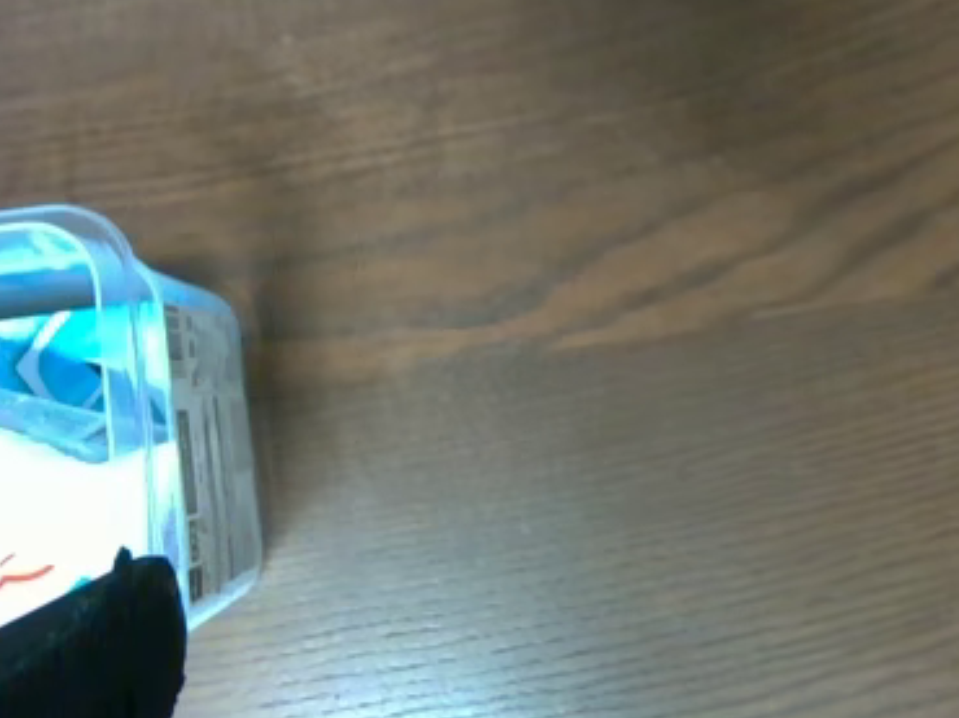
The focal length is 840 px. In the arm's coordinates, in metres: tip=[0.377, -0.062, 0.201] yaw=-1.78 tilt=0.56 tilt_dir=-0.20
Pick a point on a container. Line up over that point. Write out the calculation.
Container: at (9, 299)
Going straight down, the gripper lands at: (601, 496)
Error right in the image ≈ -0.194 m
Error up in the image ≈ 0.063 m
Image right, in the arm's axes = (cos(yaw), sin(yaw)) = (cos(-1.78), sin(-1.78)) = (-0.208, -0.978)
Image up, in the arm's axes = (-sin(yaw), cos(yaw)) = (0.978, -0.208)
Move = error right × image right + error up × image up = -0.194 × (-0.208, -0.978) + 0.063 × (0.978, -0.208) = (0.102, 0.177) m
New position = tip + move = (0.377, -0.062) + (0.102, 0.177) = (0.479, 0.115) m
Distance to move = √(0.102² + 0.177²) = 0.204 m
Lined up to begin with (within 0.02 m)? 0.204 ≥ 0.02, so no
